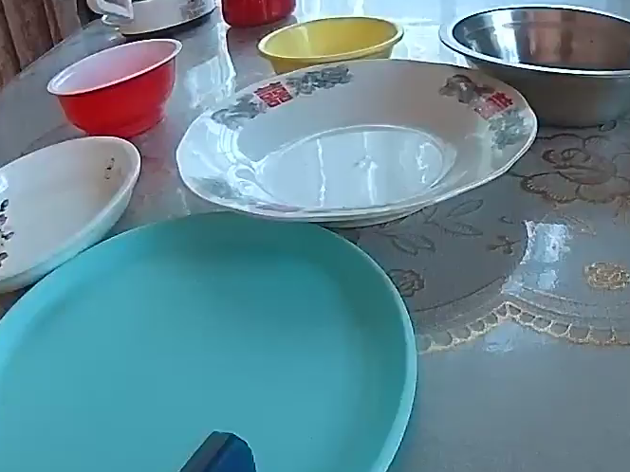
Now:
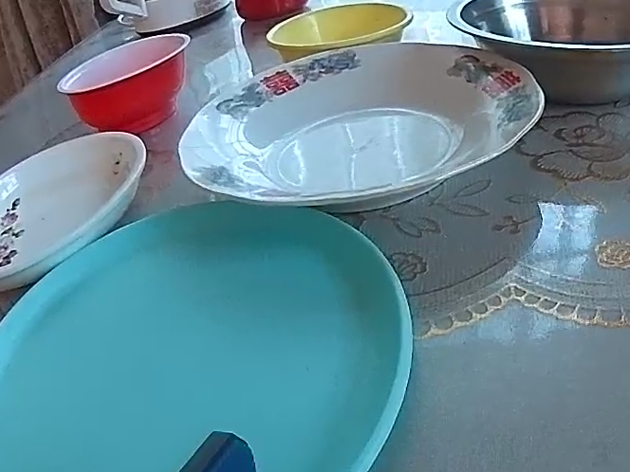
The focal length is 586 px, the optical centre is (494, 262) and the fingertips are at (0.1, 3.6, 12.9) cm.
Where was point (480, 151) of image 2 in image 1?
[474, 173]
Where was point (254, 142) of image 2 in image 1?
[249, 154]
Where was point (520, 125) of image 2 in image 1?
[514, 149]
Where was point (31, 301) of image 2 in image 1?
[27, 307]
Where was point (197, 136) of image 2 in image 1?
[193, 146]
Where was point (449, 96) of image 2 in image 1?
[442, 115]
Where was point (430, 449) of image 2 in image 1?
[434, 461]
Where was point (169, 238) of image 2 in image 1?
[166, 247]
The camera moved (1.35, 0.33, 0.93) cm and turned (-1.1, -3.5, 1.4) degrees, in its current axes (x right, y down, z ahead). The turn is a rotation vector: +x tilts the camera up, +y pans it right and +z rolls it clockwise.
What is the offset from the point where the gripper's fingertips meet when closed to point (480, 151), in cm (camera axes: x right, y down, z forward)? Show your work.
Match in image 1: (474, 173)
Lens distortion: small
With the camera's turn undone = (474, 173) rotated by (1.1, 3.5, -1.4) degrees = (507, 162)
Disparity in x = 507 - 480 = 27 px
Pixels from centre = 507 - 494 = 13 px
Depth = (focal length * move right - pixels from centre * move ahead) / disparity = (586 * 1.35 - 13 * 0.93) / 27 = (791.1 - 12.09) / 27 = 779.01 / 27 = 28.9 cm
Right of the camera = (x - centre x) * depth / focal length = (480 - 494) * 28.9 / 586 = -0.7 cm
Down from the camera = (y - centre y) * depth / focal length = (151 - 262) * 28.9 / 586 = -5.5 cm
Offset = (right, down, depth) - fingertips = (-0.7, -5.5, 28.9) - (0.1, 3.6, 12.9) = (-0.8, -9.1, 16.0) cm
Would closing now pinch that exact spot? no
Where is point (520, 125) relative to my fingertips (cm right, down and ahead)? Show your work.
Match in image 1: (514, 149)
Lens distortion: small
With the camera's turn undone = (514, 149) rotated by (1.1, 3.5, -1.4) degrees = (547, 136)
Disparity in x = 547 - 520 = 27 px
Pixels from centre = 547 - 494 = 53 px
Depth = (focal length * move right - pixels from centre * move ahead) / disparity = (586 * 1.35 - 53 * 0.93) / 27 = (791.1 - 49.29) / 27 = 741.81 / 27 = 27.5 cm
Right of the camera: about 1.2 cm
Down from the camera: about -6.6 cm
Offset = (right, down, depth) - fingertips = (1.2, -6.6, 27.5) - (0.1, 3.6, 12.9) = (1.1, -10.2, 14.6) cm
Would closing now pinch that exact spot? no
